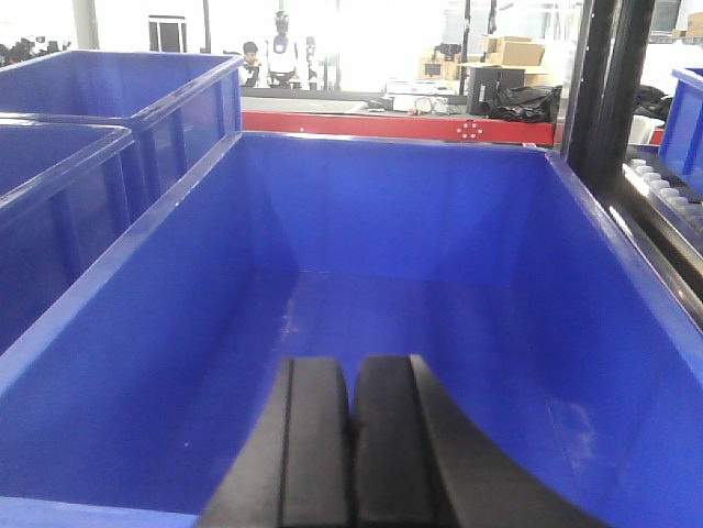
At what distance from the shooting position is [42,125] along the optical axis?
2.043ft

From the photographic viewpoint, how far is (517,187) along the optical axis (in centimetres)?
59.4

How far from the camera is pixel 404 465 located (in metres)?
0.084

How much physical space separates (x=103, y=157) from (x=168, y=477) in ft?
1.067

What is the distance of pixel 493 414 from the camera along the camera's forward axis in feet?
1.530

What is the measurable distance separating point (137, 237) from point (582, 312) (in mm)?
341

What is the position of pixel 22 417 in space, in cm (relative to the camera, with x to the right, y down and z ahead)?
(-15.8, 8.2, 26.3)

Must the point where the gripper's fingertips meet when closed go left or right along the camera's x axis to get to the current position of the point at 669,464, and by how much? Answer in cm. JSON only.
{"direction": "right", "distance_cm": 17.0}

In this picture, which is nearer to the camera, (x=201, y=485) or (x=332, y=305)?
(x=201, y=485)

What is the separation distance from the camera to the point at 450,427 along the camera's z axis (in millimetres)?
90

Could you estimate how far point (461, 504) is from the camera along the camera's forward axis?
2.89 inches

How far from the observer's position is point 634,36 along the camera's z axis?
829 mm

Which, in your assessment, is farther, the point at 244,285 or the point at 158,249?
the point at 244,285

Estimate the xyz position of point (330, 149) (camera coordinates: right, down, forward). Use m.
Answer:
(-0.023, -0.106, 0.593)

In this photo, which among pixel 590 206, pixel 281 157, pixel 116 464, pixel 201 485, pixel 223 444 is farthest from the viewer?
pixel 281 157

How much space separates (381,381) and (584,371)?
1.172 feet

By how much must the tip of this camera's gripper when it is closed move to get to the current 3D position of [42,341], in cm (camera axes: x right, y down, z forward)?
(-16.0, 1.9, 16.3)

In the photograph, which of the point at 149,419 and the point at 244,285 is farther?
the point at 244,285

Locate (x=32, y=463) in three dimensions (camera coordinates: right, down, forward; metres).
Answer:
(-0.158, 0.108, 0.271)

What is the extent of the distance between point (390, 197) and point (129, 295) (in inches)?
12.90

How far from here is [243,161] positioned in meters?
0.594

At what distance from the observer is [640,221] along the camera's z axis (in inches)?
32.30

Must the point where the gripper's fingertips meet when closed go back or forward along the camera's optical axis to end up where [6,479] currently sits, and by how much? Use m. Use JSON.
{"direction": "forward", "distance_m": 0.132}

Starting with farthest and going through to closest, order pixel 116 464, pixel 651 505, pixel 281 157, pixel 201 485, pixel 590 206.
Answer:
pixel 281 157 > pixel 590 206 > pixel 201 485 > pixel 116 464 > pixel 651 505

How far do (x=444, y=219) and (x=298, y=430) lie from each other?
54.2cm

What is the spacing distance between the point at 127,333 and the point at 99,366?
3.6 cm

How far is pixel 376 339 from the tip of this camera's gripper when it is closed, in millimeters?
437
